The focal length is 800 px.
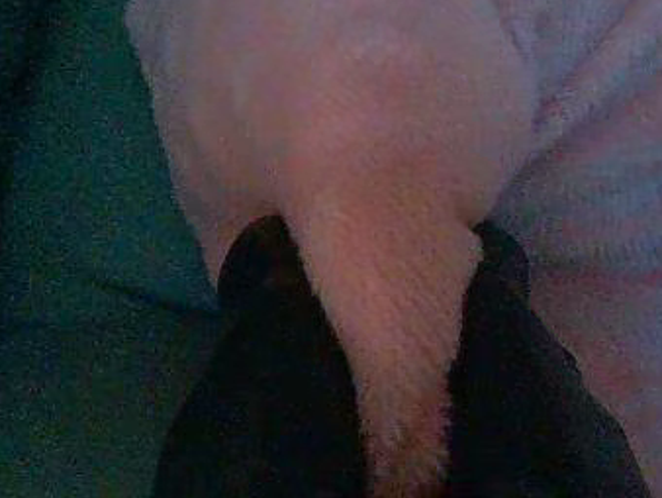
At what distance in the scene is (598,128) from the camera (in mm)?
98

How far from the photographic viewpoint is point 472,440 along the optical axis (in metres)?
0.061

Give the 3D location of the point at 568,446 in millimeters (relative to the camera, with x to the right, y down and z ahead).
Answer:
(18, 15, 60)

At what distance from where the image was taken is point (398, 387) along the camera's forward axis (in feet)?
0.210

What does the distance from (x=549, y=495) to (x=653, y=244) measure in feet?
0.163

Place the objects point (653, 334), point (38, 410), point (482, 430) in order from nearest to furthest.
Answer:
point (482, 430), point (653, 334), point (38, 410)

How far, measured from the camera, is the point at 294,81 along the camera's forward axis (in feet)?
0.260

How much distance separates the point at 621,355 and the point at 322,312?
0.044 m

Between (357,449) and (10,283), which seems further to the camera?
(10,283)

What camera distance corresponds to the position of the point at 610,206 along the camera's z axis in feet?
0.322

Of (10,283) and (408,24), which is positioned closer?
(408,24)

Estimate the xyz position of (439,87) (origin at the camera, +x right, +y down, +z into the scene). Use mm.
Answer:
(11, -16, 77)

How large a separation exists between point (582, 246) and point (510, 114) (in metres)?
0.024

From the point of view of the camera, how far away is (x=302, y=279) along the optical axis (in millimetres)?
69

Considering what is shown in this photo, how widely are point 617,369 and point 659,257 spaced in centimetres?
1.5

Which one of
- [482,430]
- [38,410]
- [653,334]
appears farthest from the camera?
[38,410]

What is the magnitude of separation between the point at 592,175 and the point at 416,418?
48 mm

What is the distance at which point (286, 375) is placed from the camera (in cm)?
6.3

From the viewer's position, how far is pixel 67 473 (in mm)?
156

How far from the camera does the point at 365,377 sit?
0.212 ft

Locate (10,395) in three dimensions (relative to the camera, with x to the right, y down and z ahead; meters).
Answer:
(-0.070, 0.032, 0.173)

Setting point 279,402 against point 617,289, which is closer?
point 279,402
